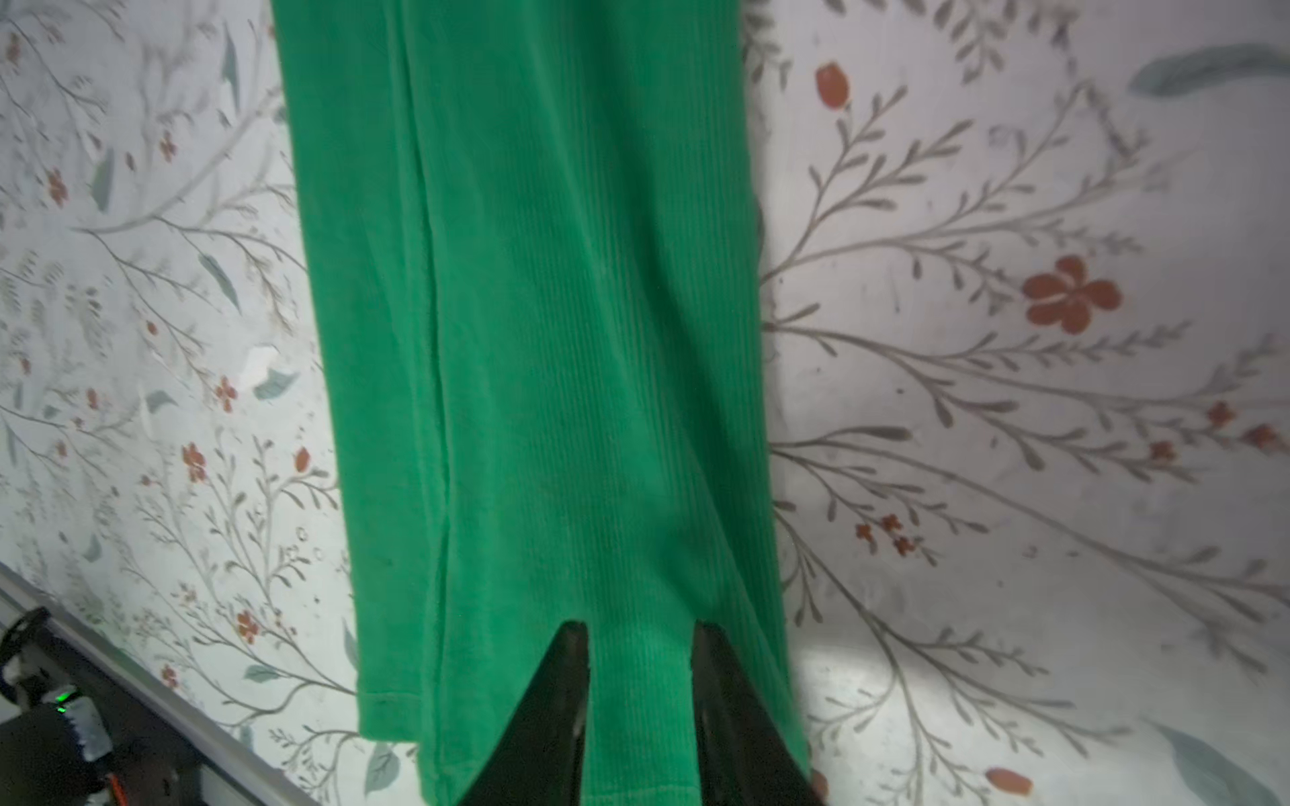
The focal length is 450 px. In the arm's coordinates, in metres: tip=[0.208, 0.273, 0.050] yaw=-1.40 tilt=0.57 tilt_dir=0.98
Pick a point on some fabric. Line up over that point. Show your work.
Fabric: pixel (531, 211)
Where the gripper would land: (679, 587)
Gap right in the image ≈ -0.039 m
Gap up in the image ≈ 0.093 m
Image right, in the arm's axes = (cos(yaw), sin(yaw)) = (cos(-1.40), sin(-1.40)) = (0.170, -0.985)
Image up, in the arm's axes = (-sin(yaw), cos(yaw)) = (0.985, 0.170)
Move = gap right · image right + gap up · image up = -0.039 · (0.170, -0.985) + 0.093 · (0.985, 0.170) = (0.085, 0.054) m
Goal = tip + move = (0.208, 0.273) + (0.085, 0.054) = (0.293, 0.327) m
Distance to move = √(0.085² + 0.054²) = 0.101 m
Lined up already (within 0.02 m)? 0.101 ≥ 0.02, so no
